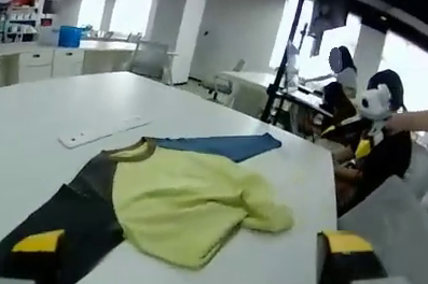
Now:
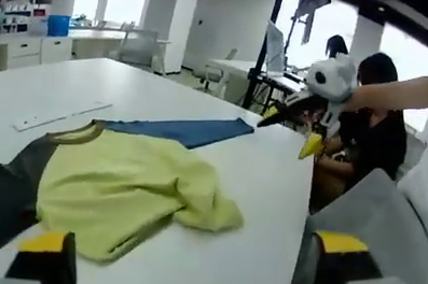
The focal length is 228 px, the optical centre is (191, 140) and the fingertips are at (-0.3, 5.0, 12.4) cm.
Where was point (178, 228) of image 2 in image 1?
[246, 232]
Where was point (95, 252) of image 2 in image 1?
[188, 259]
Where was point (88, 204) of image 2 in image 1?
[169, 218]
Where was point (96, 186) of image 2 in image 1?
[172, 201]
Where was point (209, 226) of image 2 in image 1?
[271, 228]
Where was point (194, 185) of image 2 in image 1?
[254, 195]
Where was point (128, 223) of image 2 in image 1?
[212, 232]
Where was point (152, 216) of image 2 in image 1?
[229, 225]
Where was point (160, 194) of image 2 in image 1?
[229, 205]
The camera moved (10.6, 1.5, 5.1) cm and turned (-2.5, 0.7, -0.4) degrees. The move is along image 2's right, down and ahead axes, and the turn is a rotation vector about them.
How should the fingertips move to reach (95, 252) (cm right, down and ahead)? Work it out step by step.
In image 1: (188, 259)
Lens distortion: too large to triangulate
Depth ≈ 22.9 cm
Right of the camera ≈ -11.4 cm
Down from the camera ≈ 13.3 cm
Offset = (right, down, depth) − fingertips = (-11.4, 13.3, 22.9) − (-0.3, 5.0, 12.4) = (-11.1, 8.3, 10.5) cm
Is that point where the fingertips would close? no
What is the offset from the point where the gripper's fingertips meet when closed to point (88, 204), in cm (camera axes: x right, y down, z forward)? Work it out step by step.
In image 1: (169, 218)
Lens distortion: too large to triangulate
Depth ≈ 29.0 cm
Right of the camera ≈ -14.5 cm
Down from the camera ≈ 9.1 cm
Offset = (right, down, depth) − fingertips = (-14.5, 9.1, 29.0) − (-0.3, 5.0, 12.4) = (-14.2, 4.1, 16.6) cm
Is that point where the fingertips would close? no
